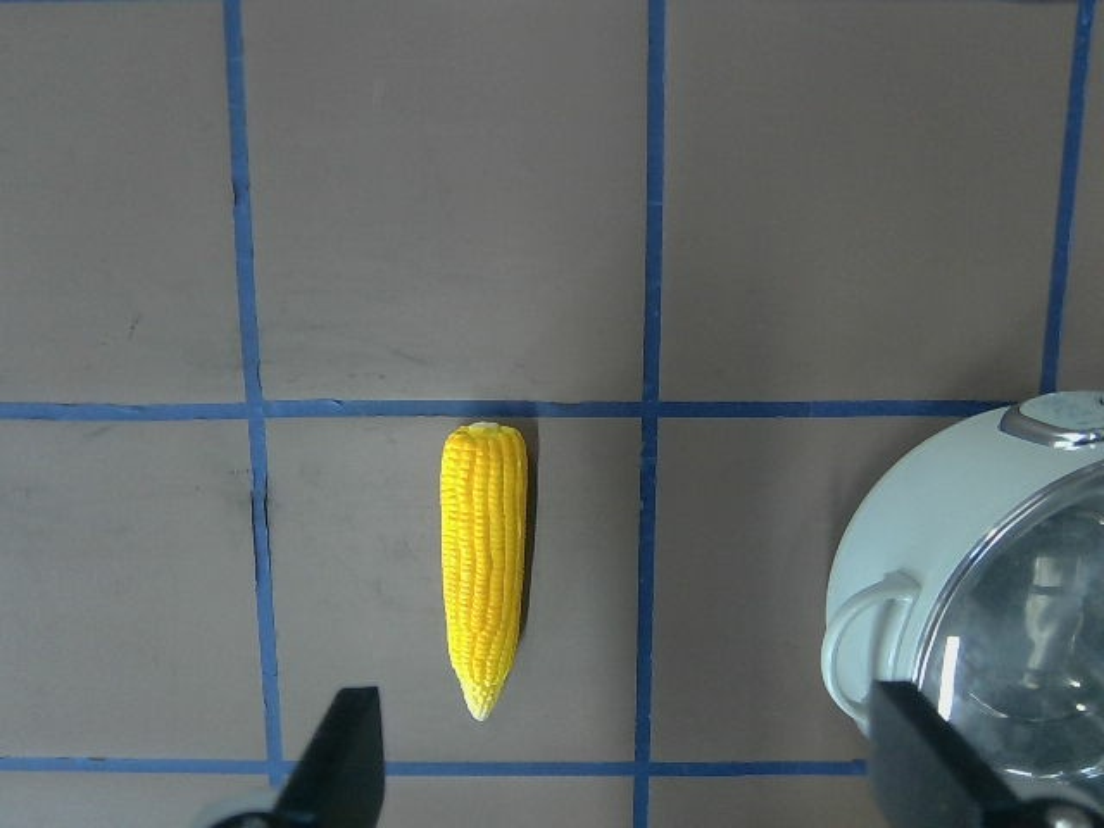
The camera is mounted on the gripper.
**Question:** In photo terms, if a rope tied to the lid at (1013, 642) is pulled rightwards, does the lid move away from the centre or toward the centre?
[1] away from the centre
[2] toward the centre
**Answer:** [1]

**Question:** From the camera's view, does putting your hand on the left side of the lid and pushing move the lid toward the corn?
[1] yes
[2] no
**Answer:** [2]

**Question:** If you slide a sheet of paper down over the printed photo from its top edge, which of the corn or the lid gets hidden first?
[1] the corn
[2] the lid
**Answer:** [1]

